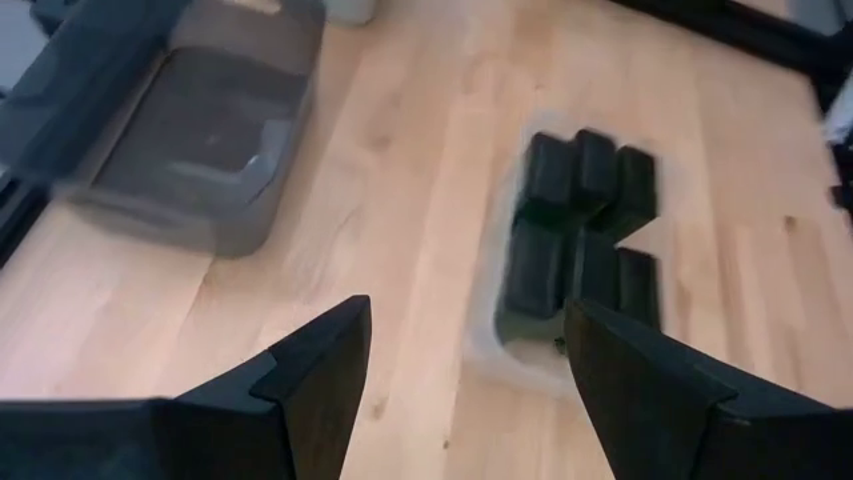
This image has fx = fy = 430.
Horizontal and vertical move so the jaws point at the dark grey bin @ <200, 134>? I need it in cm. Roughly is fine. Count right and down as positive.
(-19, -2)
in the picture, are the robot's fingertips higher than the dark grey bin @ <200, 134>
no
